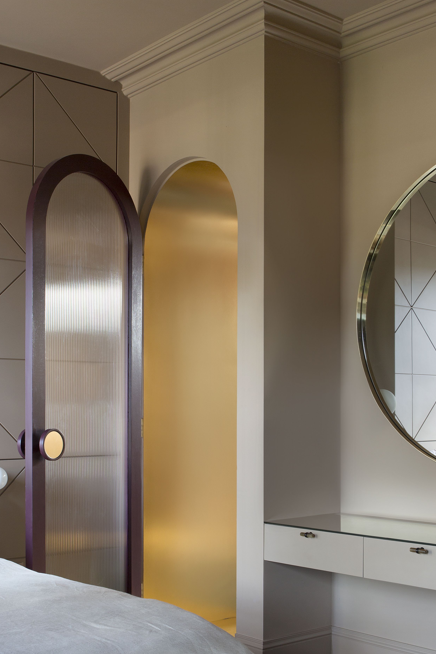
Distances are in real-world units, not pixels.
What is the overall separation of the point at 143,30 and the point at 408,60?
1248 millimetres

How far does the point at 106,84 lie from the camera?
181 inches

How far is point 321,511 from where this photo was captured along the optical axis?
12.7 feet

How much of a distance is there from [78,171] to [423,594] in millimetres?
2418

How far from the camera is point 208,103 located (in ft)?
13.6

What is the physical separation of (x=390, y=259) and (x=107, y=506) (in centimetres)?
174

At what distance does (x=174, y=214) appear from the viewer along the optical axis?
4591mm

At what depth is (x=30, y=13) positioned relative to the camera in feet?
12.9

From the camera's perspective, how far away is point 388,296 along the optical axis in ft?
12.5

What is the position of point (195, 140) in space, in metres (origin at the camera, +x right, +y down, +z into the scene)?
(-0.11, -0.91, 4.20)

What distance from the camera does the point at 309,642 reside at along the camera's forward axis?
3.74 m

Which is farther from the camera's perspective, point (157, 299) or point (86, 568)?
point (157, 299)

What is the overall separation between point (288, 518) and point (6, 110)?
7.84 feet

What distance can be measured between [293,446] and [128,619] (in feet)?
4.86

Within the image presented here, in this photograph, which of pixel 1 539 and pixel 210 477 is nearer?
pixel 1 539

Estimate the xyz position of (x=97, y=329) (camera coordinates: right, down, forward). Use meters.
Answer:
(-0.56, 0.02, 3.95)

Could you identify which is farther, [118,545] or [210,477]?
[210,477]

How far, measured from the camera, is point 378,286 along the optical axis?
3.87 meters

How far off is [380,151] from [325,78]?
0.46m

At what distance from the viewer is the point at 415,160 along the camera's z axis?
3801 millimetres

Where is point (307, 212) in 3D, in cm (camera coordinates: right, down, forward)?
(42, -53, 395)
